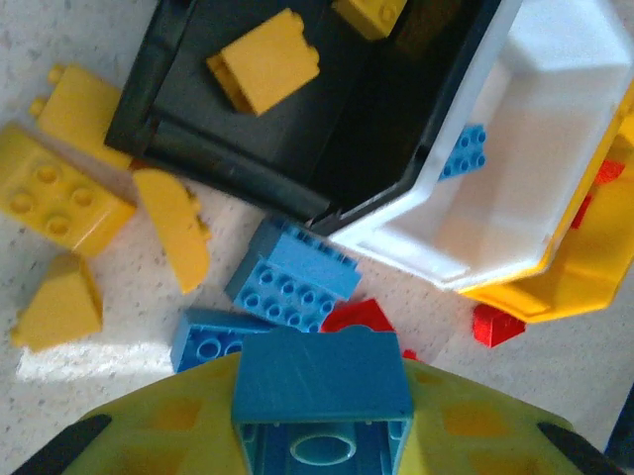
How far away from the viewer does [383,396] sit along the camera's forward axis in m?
0.070

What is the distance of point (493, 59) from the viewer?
17.9 cm

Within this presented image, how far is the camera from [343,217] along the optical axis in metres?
0.204

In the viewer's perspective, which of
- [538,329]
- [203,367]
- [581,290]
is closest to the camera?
[203,367]

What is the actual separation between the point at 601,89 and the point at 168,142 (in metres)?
0.259

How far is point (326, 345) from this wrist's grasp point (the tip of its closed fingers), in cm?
1.7

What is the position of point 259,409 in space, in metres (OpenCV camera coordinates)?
(-0.010, 0.030, 0.067)

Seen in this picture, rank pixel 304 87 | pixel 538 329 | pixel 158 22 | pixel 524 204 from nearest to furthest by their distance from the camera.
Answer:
1. pixel 158 22
2. pixel 304 87
3. pixel 524 204
4. pixel 538 329

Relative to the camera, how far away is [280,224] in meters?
0.218

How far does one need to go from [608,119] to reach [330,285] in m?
0.198

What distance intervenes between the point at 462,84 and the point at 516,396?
0.396 metres

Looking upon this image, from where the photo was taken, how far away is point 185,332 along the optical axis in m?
0.209

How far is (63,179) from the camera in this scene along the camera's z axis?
16.5 cm

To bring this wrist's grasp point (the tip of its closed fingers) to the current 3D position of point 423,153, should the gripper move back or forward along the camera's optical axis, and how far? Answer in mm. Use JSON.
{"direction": "forward", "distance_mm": 84}

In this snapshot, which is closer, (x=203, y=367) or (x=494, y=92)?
(x=203, y=367)

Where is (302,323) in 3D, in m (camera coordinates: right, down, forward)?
(-0.009, 0.054, 0.243)

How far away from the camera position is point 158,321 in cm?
22.1

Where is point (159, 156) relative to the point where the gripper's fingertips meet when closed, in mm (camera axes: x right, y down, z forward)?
(-69, -69, 74)

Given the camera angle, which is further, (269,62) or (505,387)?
(505,387)

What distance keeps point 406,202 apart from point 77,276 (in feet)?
0.499

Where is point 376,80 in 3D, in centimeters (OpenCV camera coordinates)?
(3.3, -8.7, 21.4)

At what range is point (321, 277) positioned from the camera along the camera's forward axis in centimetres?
22.6

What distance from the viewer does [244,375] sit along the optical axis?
7.4 centimetres

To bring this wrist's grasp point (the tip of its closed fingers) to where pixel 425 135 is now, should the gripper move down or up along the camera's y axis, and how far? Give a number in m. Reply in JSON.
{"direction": "up", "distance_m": 0.080}

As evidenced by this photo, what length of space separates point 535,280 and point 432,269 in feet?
0.485

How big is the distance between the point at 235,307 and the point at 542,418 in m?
0.198

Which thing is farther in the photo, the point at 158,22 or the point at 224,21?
the point at 224,21
